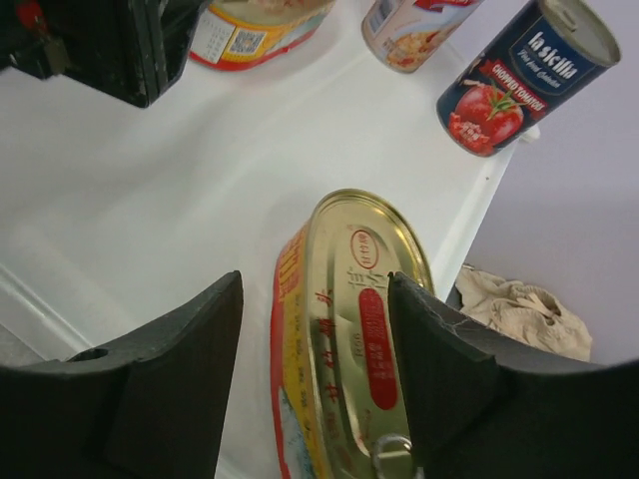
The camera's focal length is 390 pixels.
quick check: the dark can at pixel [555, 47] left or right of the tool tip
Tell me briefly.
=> Going by the photo, right.
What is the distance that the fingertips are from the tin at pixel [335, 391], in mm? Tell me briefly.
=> 40 millimetres from the fingertips.
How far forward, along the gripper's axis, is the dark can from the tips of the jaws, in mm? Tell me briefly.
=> 174 millimetres.
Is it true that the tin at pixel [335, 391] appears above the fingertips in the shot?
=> No.
